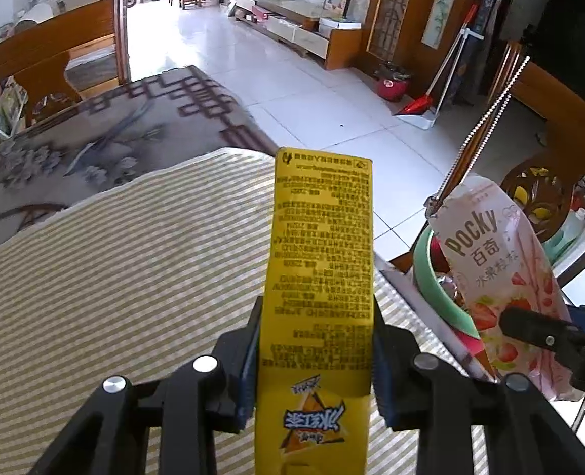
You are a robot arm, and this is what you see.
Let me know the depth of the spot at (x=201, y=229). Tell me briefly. Estimated at 324 millimetres.
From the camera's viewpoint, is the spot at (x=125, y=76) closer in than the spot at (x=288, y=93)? yes
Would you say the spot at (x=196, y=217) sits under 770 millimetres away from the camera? yes
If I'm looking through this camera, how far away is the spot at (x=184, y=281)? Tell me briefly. The camera is 287 millimetres from the spot at (x=184, y=281).
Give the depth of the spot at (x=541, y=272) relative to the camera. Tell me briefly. 146 millimetres or so.
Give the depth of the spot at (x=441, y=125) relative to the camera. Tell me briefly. I'd say 1927 millimetres.
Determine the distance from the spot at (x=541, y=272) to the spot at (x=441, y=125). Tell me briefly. Roughly 2156 millimetres.
